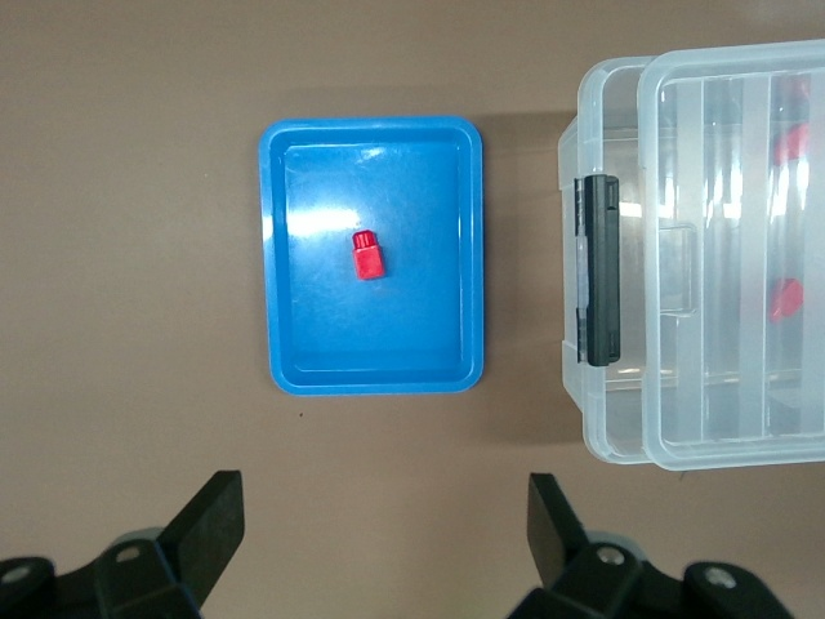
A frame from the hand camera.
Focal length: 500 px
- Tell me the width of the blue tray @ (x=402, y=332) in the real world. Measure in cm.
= 26.2
